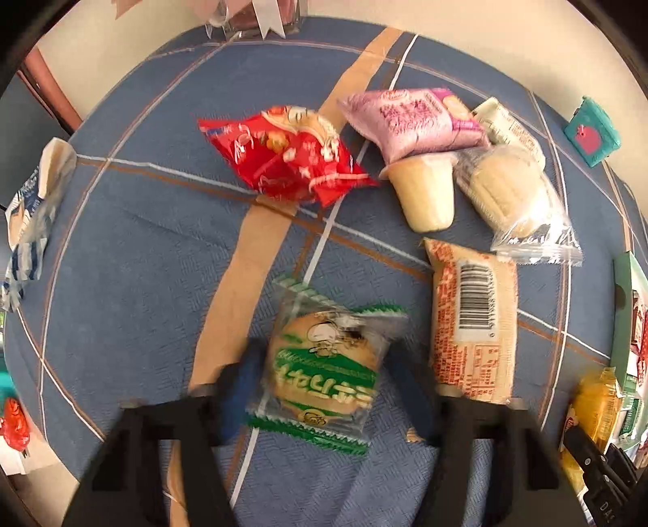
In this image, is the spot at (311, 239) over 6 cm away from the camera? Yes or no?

Yes

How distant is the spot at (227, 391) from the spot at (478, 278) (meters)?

0.118 m

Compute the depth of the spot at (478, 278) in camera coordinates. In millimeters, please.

103 mm

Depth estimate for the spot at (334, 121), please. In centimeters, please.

15.8 cm

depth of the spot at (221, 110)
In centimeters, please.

16.4 cm

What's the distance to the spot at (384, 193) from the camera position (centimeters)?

14.3 cm

